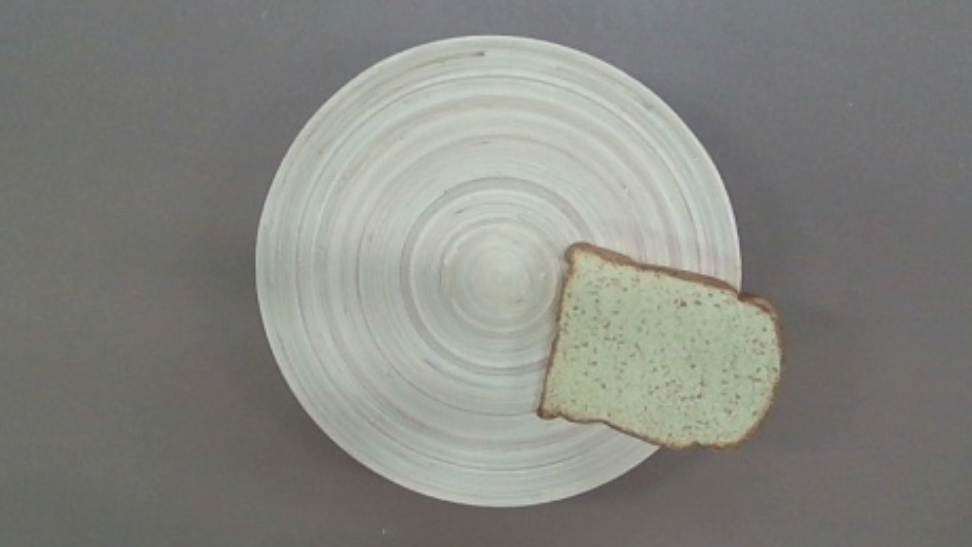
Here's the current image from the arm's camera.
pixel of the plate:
(423, 262)
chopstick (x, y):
Chopstick not visible.
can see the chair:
NO.
